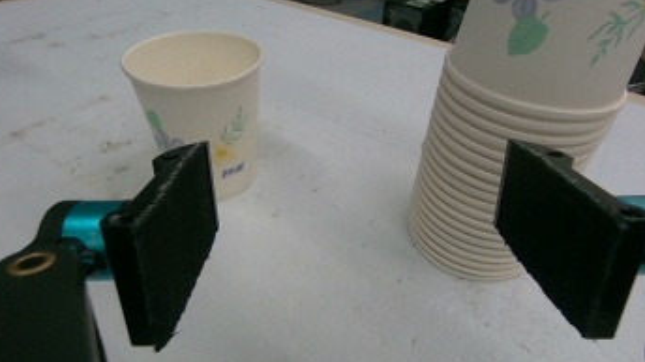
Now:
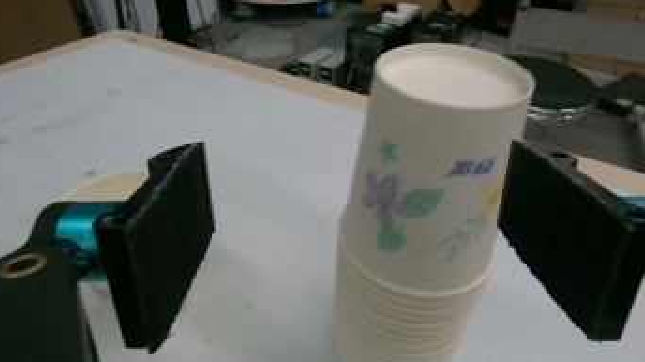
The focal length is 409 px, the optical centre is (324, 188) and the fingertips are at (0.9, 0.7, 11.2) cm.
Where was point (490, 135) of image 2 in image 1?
out of view
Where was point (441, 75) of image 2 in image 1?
out of view
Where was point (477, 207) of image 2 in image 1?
out of view
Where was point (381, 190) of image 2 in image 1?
out of view
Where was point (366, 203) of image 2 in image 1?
out of view
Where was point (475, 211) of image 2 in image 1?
out of view
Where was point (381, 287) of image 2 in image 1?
[503, 107]
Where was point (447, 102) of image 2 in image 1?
out of view
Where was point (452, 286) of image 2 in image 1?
[589, 103]
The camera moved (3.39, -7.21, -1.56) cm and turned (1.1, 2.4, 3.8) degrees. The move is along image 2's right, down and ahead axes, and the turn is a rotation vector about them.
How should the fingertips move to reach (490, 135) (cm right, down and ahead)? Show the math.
In image 1: out of view, so can't triangulate
Depth by eye ~ 12.6 cm
Right of the camera = (x - centre x) * depth / focal length = (490 - 324) * 12.6 / 409 = 5.1 cm
Down from the camera = (y - centre y) * depth / focal length = (135 - 188) * 12.6 / 409 = -1.6 cm
Offset = (right, down, depth) - fingertips = (5.1, -1.6, 12.6) - (0.9, 0.7, 11.2) = (4.2, -2.3, 1.4) cm
Between the fingers? no
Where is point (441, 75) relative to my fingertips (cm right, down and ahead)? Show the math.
In image 1: out of view, so can't triangulate
Depth by eye ~ 14.2 cm
Right of the camera = (x - centre x) * depth / focal length = (441 - 324) * 14.2 / 409 = 4.1 cm
Down from the camera = (y - centre y) * depth / focal length = (75 - 188) * 14.2 / 409 = -3.9 cm
Offset = (right, down, depth) - fingertips = (4.1, -3.9, 14.2) - (0.9, 0.7, 11.2) = (3.2, -4.6, 3.0) cm
Between the fingers? no
